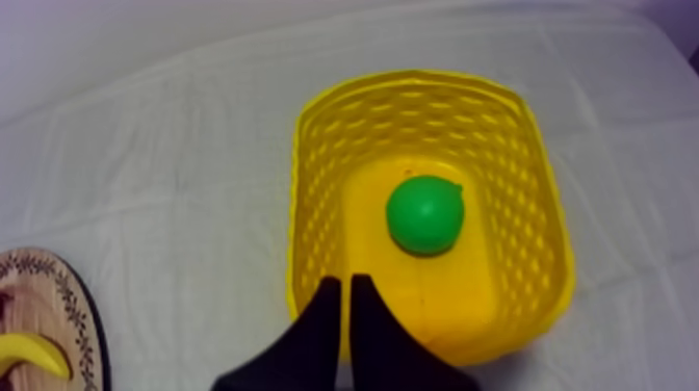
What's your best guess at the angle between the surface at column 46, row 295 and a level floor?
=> 8 deg.
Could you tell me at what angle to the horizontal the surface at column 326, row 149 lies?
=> 78 deg.
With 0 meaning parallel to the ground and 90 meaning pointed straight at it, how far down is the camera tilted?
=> 61 deg.
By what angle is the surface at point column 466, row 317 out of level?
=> 5 deg.
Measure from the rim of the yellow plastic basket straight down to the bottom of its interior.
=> 4.0 inches.
